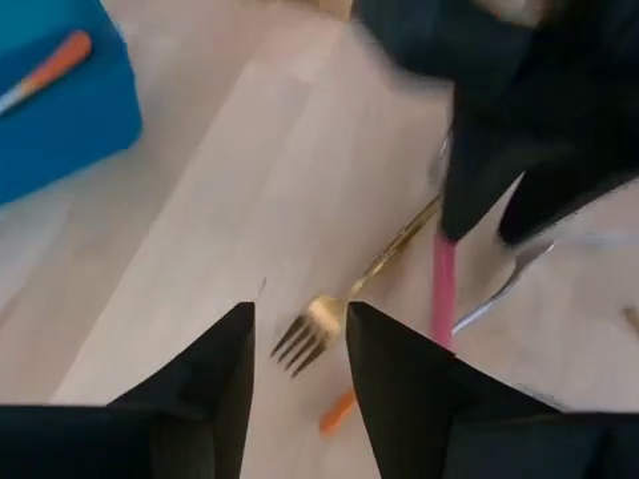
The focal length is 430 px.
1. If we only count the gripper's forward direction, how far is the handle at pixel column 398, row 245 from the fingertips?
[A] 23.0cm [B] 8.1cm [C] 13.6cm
[C] 13.6cm
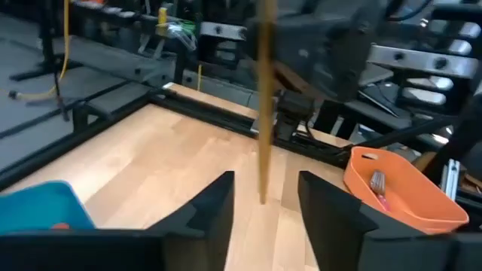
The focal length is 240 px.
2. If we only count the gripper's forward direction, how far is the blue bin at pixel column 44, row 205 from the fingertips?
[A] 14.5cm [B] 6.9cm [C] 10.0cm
[A] 14.5cm
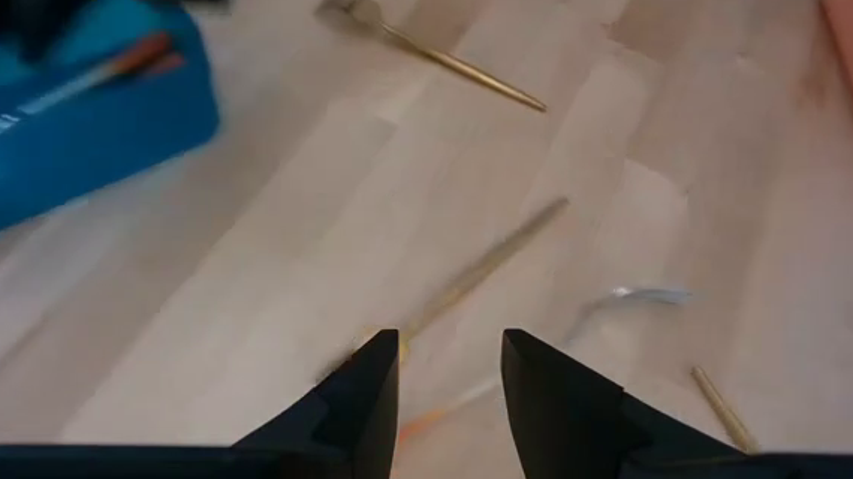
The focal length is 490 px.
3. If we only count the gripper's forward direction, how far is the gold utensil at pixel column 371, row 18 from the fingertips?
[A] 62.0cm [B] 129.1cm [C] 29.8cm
[C] 29.8cm
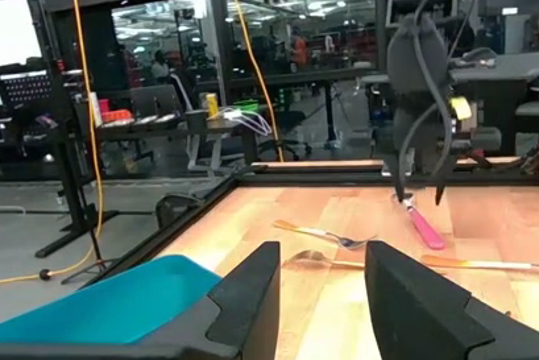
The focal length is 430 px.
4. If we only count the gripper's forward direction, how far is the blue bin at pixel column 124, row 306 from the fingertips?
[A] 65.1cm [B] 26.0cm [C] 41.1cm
[B] 26.0cm
